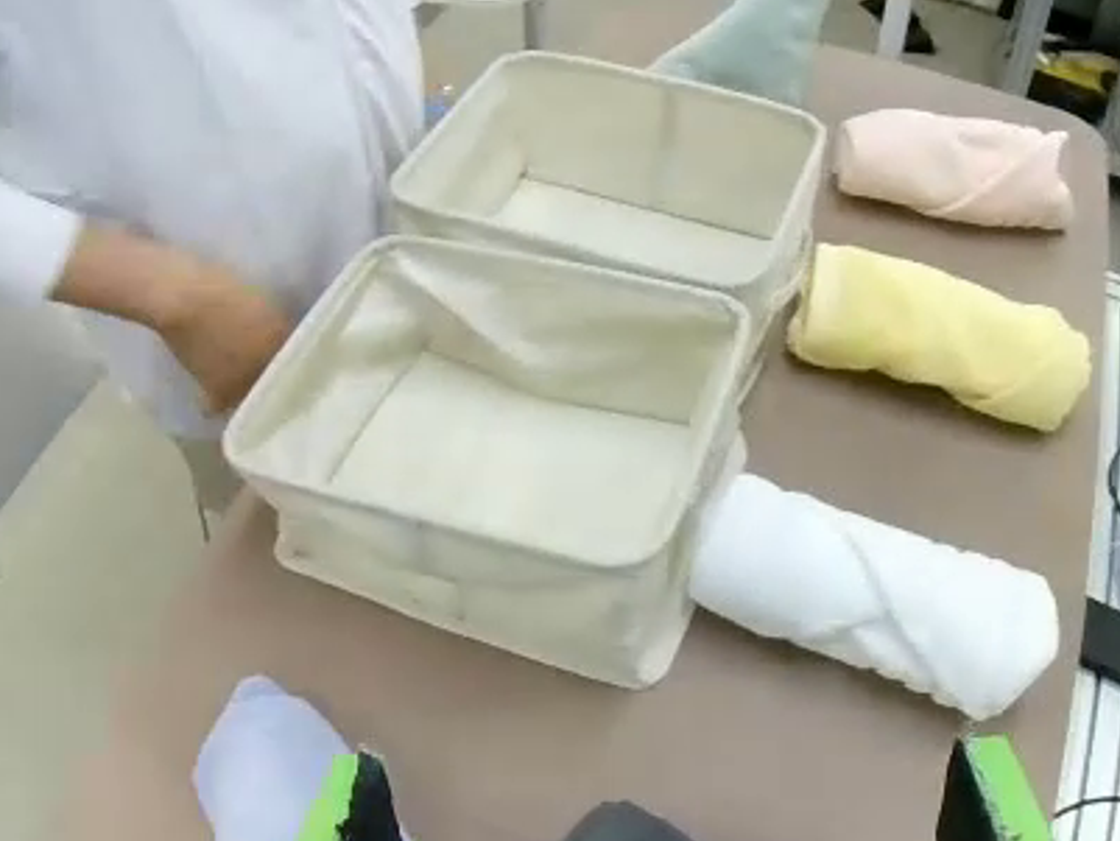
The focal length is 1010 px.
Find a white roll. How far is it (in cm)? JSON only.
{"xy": [953, 624], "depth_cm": 57.3}
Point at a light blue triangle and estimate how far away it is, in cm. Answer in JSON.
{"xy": [752, 51], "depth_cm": 89.4}
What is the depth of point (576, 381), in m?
0.720
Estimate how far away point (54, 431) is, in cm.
181.9
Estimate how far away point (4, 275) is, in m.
0.553
